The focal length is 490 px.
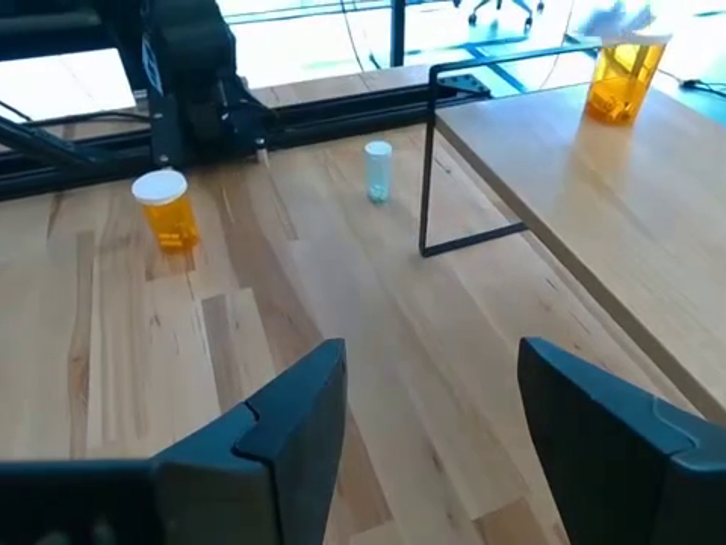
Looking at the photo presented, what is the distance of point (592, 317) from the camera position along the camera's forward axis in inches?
15.91

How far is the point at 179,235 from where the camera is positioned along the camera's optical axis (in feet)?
1.537

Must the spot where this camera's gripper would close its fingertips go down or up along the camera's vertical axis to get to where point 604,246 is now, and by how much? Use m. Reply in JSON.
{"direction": "up", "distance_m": 0.033}

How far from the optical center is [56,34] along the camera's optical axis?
0.780 m

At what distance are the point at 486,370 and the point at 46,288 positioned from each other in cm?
38.5

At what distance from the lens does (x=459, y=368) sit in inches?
14.68

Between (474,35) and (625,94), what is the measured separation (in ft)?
10.309

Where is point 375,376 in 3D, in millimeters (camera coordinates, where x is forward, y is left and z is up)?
(371, -10, -78)

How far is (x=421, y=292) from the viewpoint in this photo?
1.411 feet

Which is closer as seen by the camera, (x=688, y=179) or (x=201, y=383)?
(x=688, y=179)

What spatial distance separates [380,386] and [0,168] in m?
0.489

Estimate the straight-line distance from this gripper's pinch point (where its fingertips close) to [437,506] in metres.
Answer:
0.232

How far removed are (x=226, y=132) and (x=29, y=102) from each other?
0.348 m

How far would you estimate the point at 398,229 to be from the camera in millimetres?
494

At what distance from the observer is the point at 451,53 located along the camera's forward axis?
2927 millimetres

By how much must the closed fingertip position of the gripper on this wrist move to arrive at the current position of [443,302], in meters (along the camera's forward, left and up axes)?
(0.314, -0.053, -0.007)

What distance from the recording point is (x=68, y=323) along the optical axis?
1.367ft

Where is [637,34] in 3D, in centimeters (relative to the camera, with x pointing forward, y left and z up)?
(31.2, -18.2, 15.8)

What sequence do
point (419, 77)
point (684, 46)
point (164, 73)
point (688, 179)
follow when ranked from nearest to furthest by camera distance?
point (688, 179), point (164, 73), point (419, 77), point (684, 46)

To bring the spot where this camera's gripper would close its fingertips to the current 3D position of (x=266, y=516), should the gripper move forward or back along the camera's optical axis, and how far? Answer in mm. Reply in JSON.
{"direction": "back", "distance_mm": 51}

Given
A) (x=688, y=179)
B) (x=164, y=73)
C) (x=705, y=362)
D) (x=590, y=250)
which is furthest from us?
(x=164, y=73)

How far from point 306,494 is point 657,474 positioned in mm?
48

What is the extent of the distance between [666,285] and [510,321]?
17.8 cm

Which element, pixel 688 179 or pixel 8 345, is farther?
pixel 8 345

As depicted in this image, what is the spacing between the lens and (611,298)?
0.231 m

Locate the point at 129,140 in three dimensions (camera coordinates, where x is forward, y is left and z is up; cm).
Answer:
(59.5, 27.4, 15.6)

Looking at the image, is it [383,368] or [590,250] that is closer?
[590,250]
